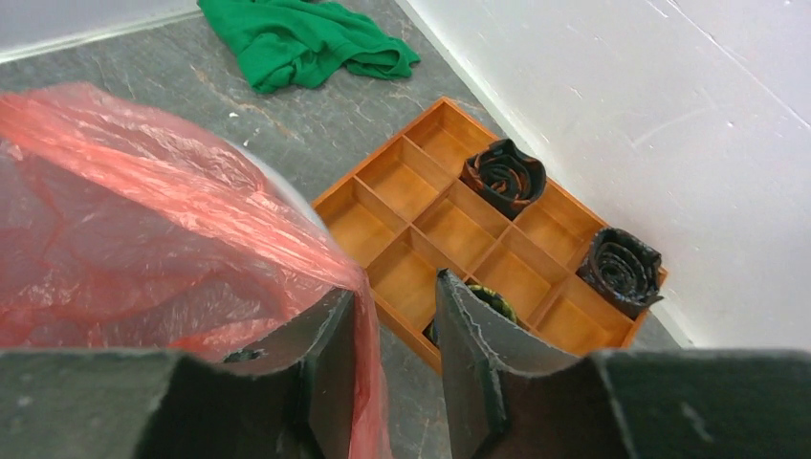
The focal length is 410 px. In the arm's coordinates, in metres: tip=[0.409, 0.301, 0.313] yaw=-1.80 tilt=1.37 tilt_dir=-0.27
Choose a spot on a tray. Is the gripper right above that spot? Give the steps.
Tray: pixel (412, 224)
Where the gripper would land: (345, 382)
Offset right in the picture ≈ 0.060 m
Offset up in the picture ≈ 0.159 m
Picture right, in the arm's axes = (cos(yaw), sin(yaw)) = (cos(-1.80), sin(-1.80)) = (-0.227, -0.974)
Picture up, in the arm's axes = (-sin(yaw), cos(yaw)) = (0.974, -0.227)
Move = offset right * picture right + offset up * picture up = 0.060 * (-0.227, -0.974) + 0.159 * (0.974, -0.227) = (0.141, -0.095) m
Target = tip + move = (0.409, 0.301) + (0.141, -0.095) = (0.550, 0.206) m
Distance to move = sqrt(0.141^2 + (-0.095)^2) = 0.170 m
Lined up (within 0.02 m)? 0.170 >= 0.02, so no
